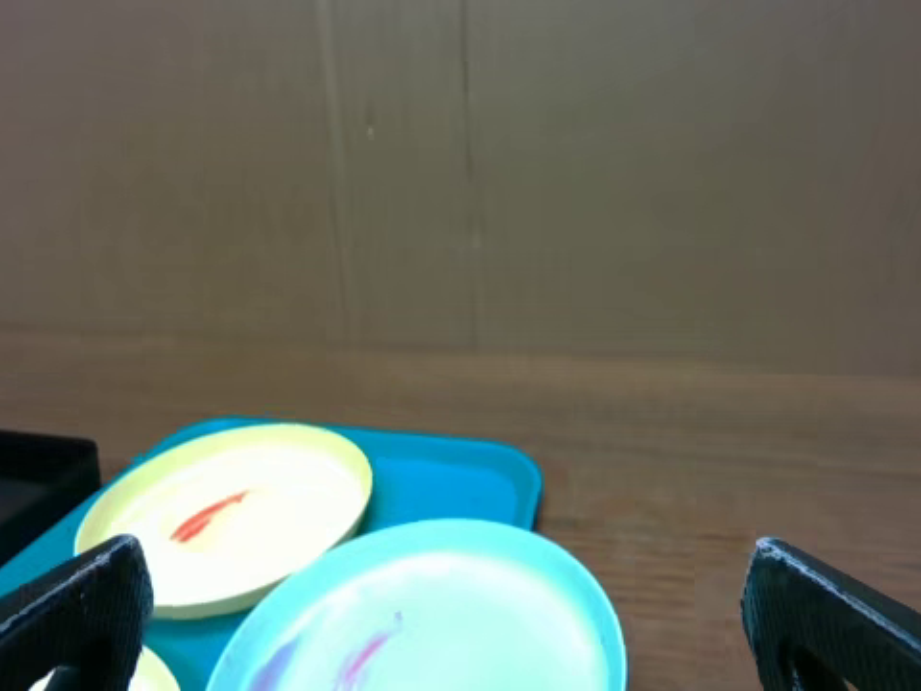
(1) Forward gap along the tool axis between gripper tips and the blue plate seen at (432, 613), in centimeters? A rough figure will do. Return JSON.
Solution: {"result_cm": 16}
(2) I'm trying to aim at the blue plate seen at (432, 613) — tell me the sideways and up/down shift. (Unit: centimeters) A rough figure will do. Return JSON. Positive means right and up.
Solution: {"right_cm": -1, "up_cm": -19}
